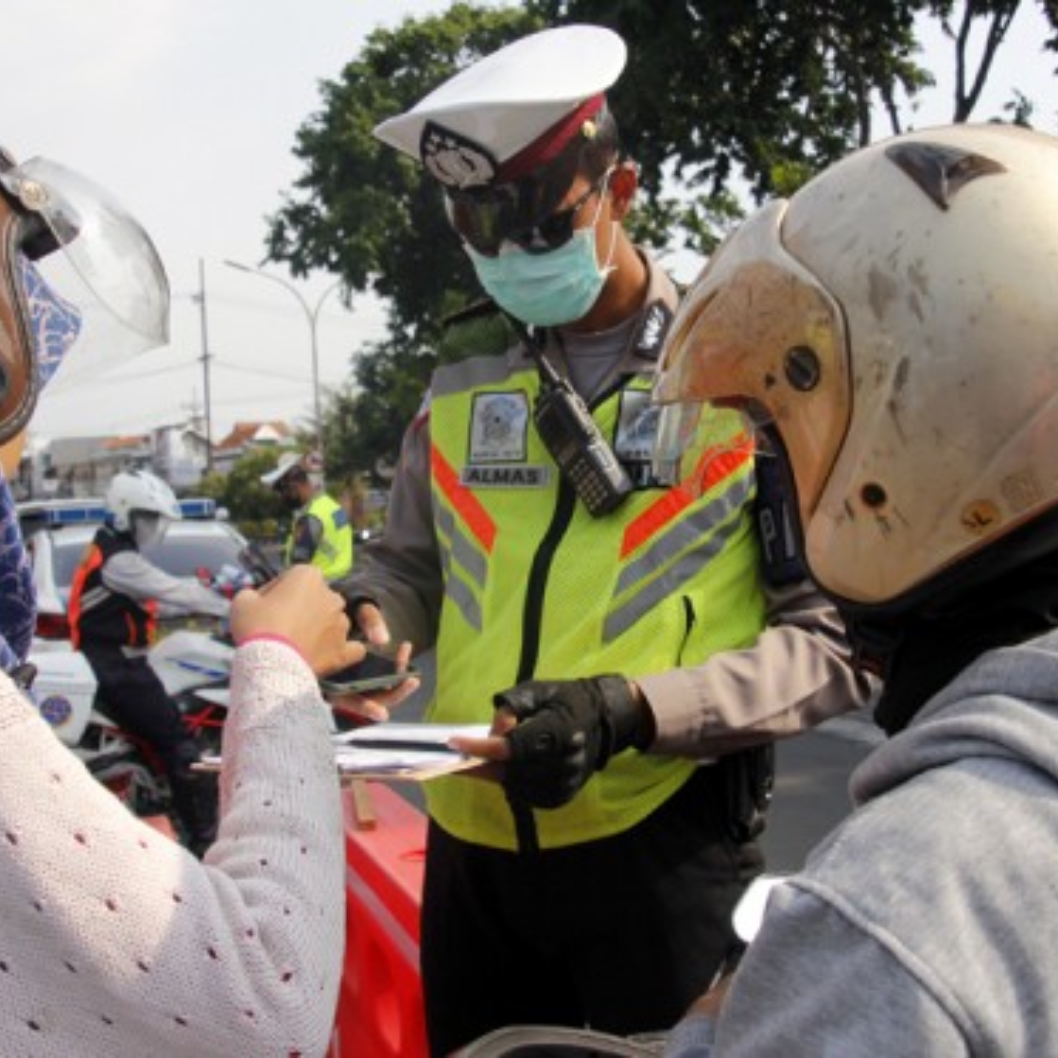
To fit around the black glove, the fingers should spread 10 cm.
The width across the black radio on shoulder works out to 5 cm.
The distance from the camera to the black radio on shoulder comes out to 199 cm.
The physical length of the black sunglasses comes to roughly 16 cm.
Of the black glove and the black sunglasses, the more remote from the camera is the black sunglasses.
